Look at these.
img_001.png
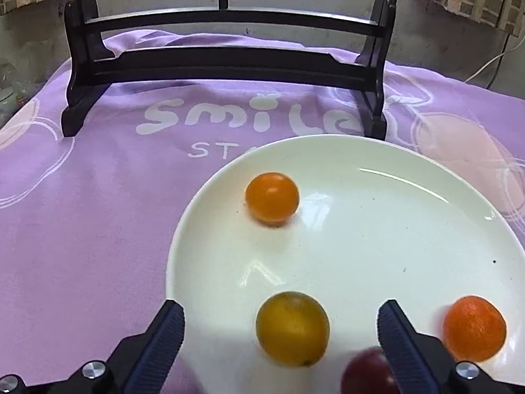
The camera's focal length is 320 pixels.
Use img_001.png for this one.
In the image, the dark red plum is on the right.
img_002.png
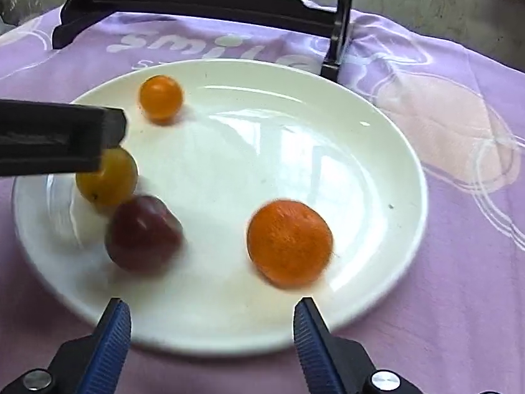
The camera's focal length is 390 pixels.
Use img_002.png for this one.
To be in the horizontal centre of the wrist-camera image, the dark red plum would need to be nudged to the right.
